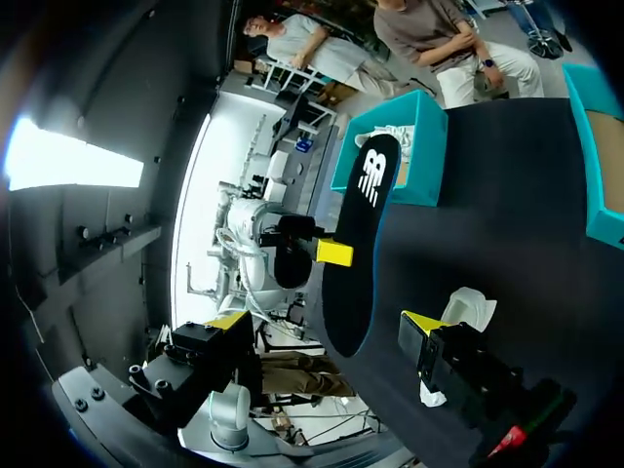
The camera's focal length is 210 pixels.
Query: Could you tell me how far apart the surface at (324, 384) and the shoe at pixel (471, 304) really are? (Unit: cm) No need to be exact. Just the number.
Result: 160
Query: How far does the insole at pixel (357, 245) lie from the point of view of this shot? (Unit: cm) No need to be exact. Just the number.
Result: 22
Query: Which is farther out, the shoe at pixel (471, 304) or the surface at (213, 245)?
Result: surface at (213, 245)
